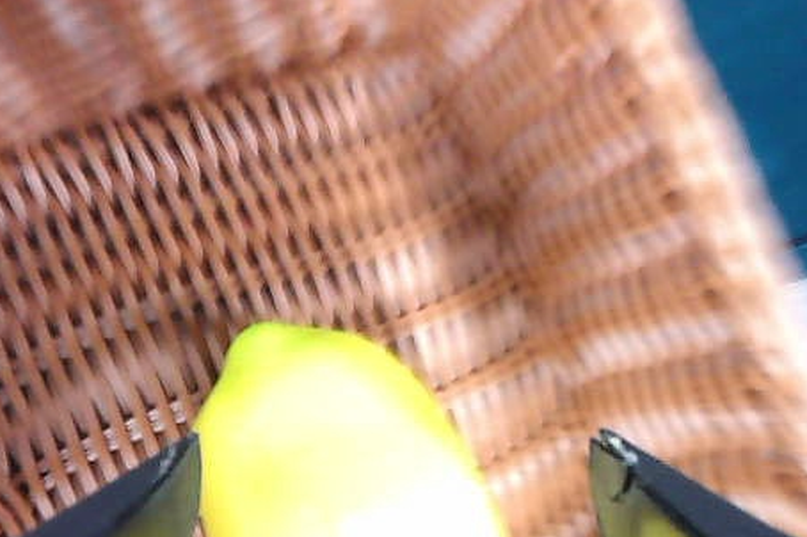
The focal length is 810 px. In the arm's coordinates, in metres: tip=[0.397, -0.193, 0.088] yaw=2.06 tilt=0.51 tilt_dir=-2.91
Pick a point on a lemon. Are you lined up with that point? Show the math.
Lemon: pixel (352, 528)
Where the gripper would land: (359, 441)
Gap right in the image ~ -0.011 m
Gap up in the image ~ -0.006 m
Image right, in the arm's axes = (cos(yaw), sin(yaw)) = (cos(2.06), sin(2.06)) = (-0.470, 0.883)
Image up, in the arm's axes = (-sin(yaw), cos(yaw)) = (-0.883, -0.470)
Move = gap right * image right + gap up * image up = -0.011 * (-0.470, 0.883) + (-0.006) * (-0.883, -0.470) = (0.010, -0.007) m
Goal = tip + move = (0.397, -0.193) + (0.010, -0.007) = (0.407, -0.200) m
Distance to move = sqrt(0.010**2 + (-0.007)**2) = 0.012 m
Lined up (within 0.02 m)? 0.012 < 0.02, so yes
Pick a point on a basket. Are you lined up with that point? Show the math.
Basket: pixel (404, 224)
Where the gripper would land: (359, 441)
Gap right in the image ~ 0.012 m
Gap up in the image ~ 0.056 m
Image right, in the arm's axes = (cos(yaw), sin(yaw)) = (cos(2.06), sin(2.06)) = (-0.470, 0.883)
Image up, in the arm's axes = (-sin(yaw), cos(yaw)) = (-0.883, -0.470)
Move = gap right * image right + gap up * image up = 0.012 * (-0.470, 0.883) + 0.056 * (-0.883, -0.470) = (-0.055, -0.016) m
Goal = tip + move = (0.397, -0.193) + (-0.055, -0.016) = (0.342, -0.209) m
Distance to move = sqrt((-0.055)**2 + (-0.016)**2) = 0.057 m
Lined up (within 0.02 m)? 0.057 >= 0.02, so no
